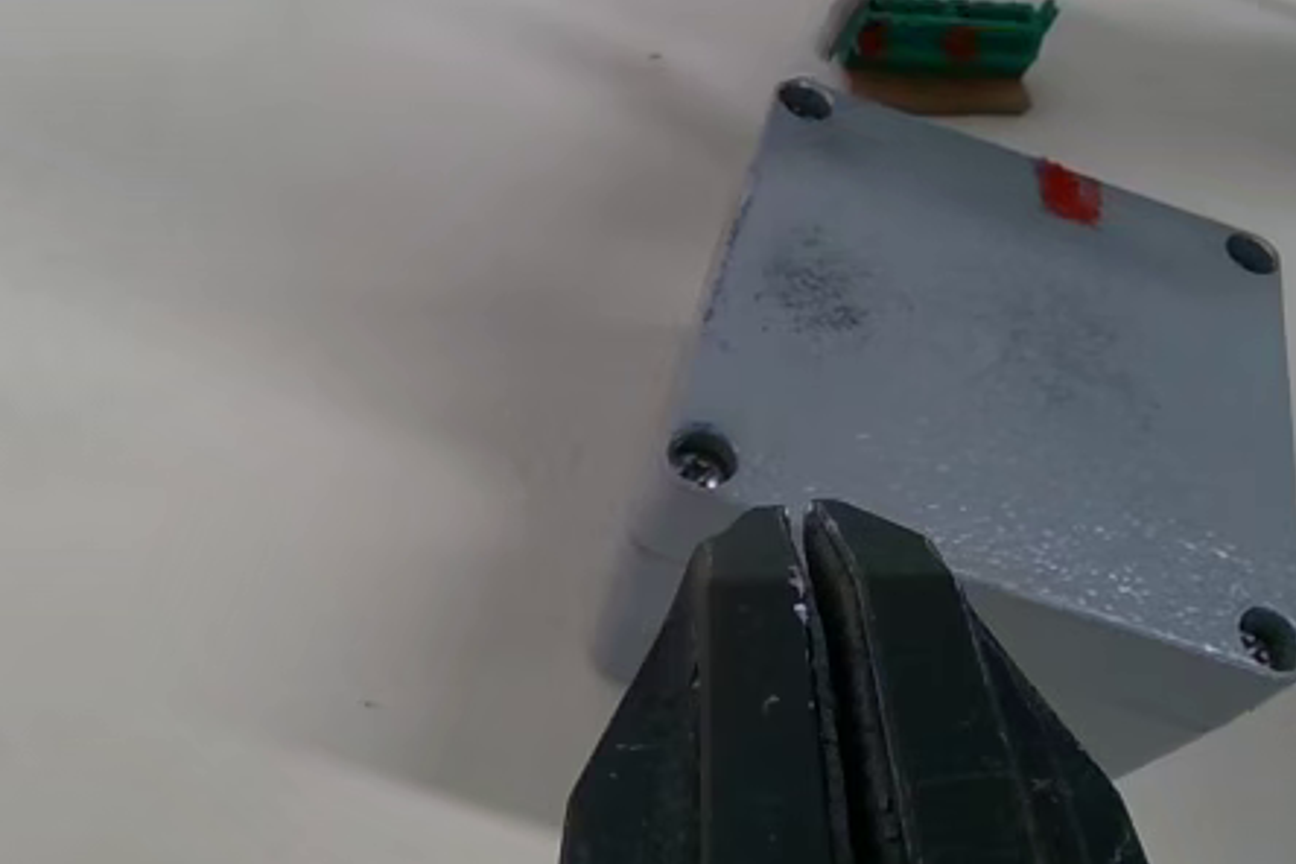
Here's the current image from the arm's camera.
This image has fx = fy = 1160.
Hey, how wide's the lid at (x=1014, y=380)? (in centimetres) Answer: 7.5
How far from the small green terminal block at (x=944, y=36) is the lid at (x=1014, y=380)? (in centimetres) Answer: 12.6
